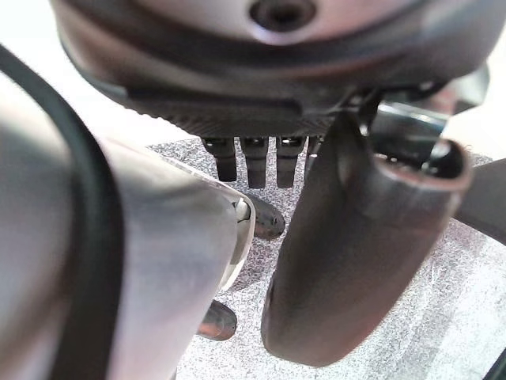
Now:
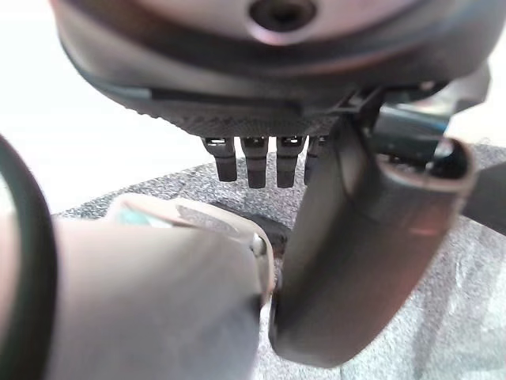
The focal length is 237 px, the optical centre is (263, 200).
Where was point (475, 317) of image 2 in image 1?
[445, 313]
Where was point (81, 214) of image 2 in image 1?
hidden
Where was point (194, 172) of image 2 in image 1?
[189, 144]
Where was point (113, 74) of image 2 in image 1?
on the gripper
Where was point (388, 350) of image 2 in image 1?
hidden
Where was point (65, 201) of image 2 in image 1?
hidden
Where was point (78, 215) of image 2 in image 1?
hidden
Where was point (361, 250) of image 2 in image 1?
on the gripper
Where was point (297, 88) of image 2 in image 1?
on the gripper
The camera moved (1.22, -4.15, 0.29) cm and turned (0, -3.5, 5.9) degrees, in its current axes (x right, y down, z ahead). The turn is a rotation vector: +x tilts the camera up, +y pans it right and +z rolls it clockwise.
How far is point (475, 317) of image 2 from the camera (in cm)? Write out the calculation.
In image 1: (445, 313)
Lens distortion: small
Without the rotation = (445, 313) rotated by (0, 3.5, -5.9) degrees = (481, 298)
Shift in y = 298 - 317 = -19 px
Pixels from centre = 298 - 200 = 98 px
Depth = (focal length * move down - pixels from centre * move ahead) / shift = (237 * (-4.15) - 98 * 0.29) / (-19) = (-983.55 - 28.42) / (-19) = -1011.97 / (-19) = 53.3 cm
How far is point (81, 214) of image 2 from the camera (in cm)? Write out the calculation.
In image 1: hidden, so can't triangulate
Depth: about 46.3 cm
